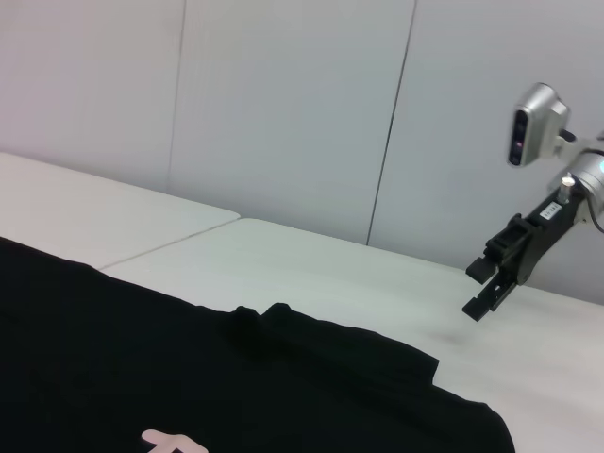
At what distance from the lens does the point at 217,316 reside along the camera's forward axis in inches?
20.70

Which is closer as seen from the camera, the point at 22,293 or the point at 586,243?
the point at 22,293

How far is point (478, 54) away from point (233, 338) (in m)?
0.520

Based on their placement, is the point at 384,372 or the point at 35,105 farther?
the point at 35,105

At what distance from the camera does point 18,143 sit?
106.5 centimetres

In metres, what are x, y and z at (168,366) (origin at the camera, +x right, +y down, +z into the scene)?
(-0.096, 0.103, 0.436)

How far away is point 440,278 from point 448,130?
0.208 m

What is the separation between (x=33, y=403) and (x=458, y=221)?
24.24 inches

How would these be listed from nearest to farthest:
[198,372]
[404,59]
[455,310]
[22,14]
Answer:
[198,372] → [455,310] → [404,59] → [22,14]

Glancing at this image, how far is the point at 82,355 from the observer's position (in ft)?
1.424

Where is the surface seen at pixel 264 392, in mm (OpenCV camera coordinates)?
(-22, 119, 421)

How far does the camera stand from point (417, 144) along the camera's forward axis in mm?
819

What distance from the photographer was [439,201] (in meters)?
0.826

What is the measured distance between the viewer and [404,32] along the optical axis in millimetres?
795

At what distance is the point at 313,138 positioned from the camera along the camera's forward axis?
34.39 inches

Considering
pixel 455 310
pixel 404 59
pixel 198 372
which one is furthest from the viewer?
pixel 404 59

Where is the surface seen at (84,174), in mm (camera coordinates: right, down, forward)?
(-367, -97, 1009)

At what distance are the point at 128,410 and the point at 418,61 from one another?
0.611 metres

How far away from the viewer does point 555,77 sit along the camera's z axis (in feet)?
2.443

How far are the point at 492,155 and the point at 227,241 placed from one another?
37.8 cm

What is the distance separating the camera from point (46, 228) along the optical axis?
707 mm

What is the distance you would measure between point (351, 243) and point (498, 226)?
208 millimetres

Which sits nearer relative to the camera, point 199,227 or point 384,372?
point 384,372
